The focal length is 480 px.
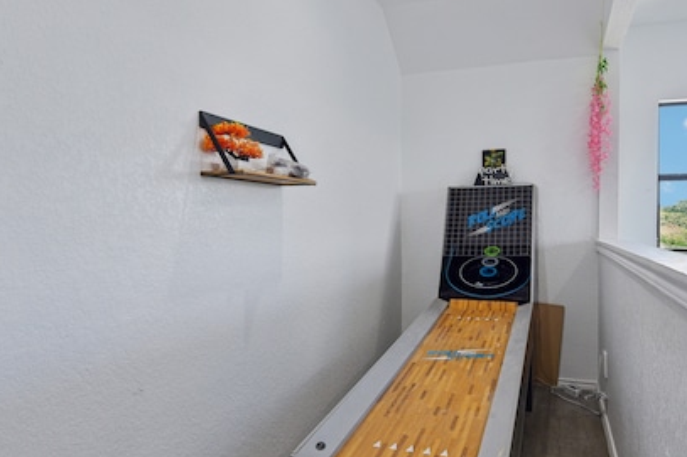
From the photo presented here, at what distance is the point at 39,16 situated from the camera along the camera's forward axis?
49.0 inches

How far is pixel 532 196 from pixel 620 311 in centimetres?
131

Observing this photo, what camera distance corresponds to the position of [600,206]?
3.40 m

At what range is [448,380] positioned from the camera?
2.13m

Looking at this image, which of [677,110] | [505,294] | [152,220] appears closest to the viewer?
[152,220]

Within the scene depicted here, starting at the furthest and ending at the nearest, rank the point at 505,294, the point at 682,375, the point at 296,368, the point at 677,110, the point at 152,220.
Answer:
the point at 677,110 > the point at 505,294 > the point at 296,368 > the point at 152,220 > the point at 682,375

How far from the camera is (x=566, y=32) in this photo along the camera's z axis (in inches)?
131

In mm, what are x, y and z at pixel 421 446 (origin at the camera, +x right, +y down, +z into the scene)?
(258, 711, 1577)

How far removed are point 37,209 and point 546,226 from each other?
3288mm

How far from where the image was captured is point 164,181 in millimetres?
1629

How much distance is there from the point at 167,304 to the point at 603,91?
3.21 meters

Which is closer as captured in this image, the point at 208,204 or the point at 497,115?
the point at 208,204

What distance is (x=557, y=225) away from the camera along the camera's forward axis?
140 inches

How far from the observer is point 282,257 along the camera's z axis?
2294 mm

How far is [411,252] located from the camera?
399 cm

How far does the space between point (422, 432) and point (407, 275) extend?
2.37 meters

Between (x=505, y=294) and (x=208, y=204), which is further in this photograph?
(x=505, y=294)

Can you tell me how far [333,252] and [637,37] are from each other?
3.28 meters

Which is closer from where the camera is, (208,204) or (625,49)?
(208,204)

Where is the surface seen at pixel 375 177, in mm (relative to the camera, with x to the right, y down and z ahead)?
(239, -363, 3450)

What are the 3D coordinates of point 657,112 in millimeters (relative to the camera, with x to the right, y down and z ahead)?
(2647, -980, 3923)

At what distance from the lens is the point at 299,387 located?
2.45 m

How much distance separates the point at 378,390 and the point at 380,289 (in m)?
1.56
